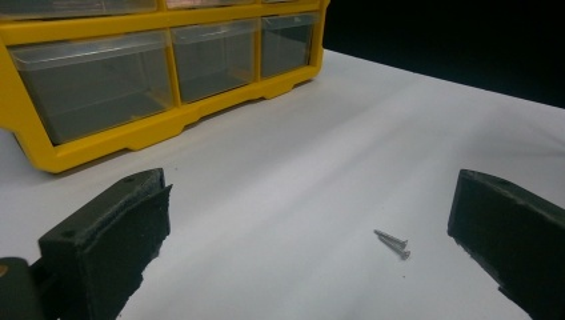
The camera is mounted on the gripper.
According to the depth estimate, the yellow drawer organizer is 239 millimetres from the camera.
